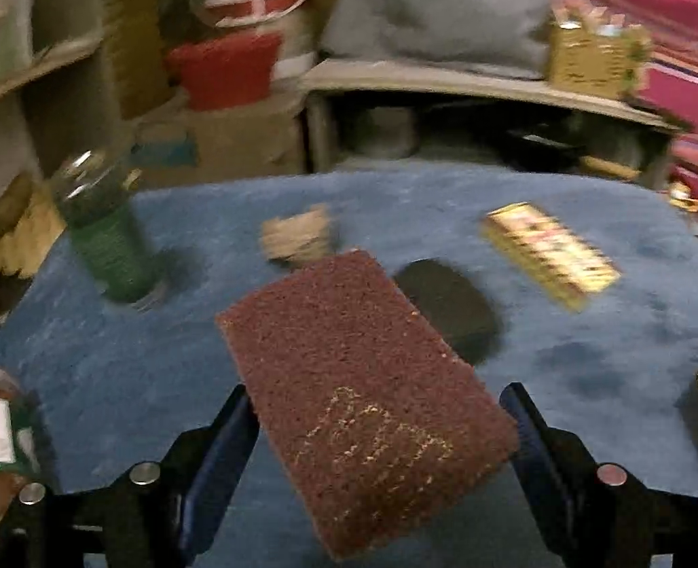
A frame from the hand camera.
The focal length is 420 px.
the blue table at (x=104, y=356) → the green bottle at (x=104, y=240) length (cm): 8.6
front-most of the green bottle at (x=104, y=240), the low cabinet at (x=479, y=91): green bottle
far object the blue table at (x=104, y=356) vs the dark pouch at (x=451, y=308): blue table
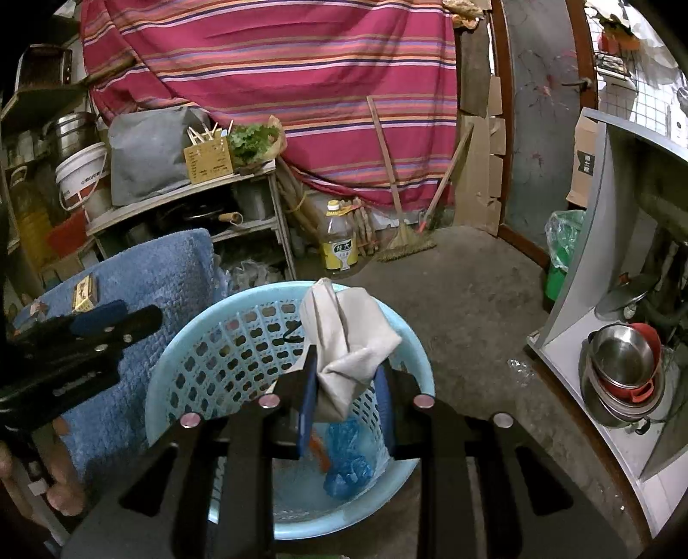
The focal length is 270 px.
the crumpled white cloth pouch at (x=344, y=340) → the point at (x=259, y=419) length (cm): 5.5
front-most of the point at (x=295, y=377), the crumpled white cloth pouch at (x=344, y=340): point at (x=295, y=377)
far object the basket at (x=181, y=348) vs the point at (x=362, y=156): point at (x=362, y=156)
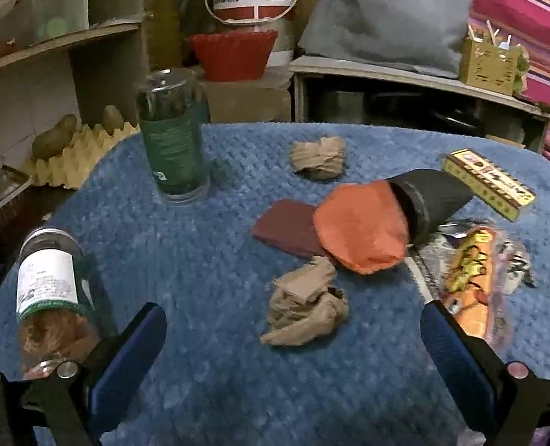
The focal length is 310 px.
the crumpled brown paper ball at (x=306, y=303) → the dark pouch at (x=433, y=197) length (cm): 12.9
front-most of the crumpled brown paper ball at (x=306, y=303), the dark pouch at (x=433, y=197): crumpled brown paper ball
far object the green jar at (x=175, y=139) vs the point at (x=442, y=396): green jar at (x=175, y=139)
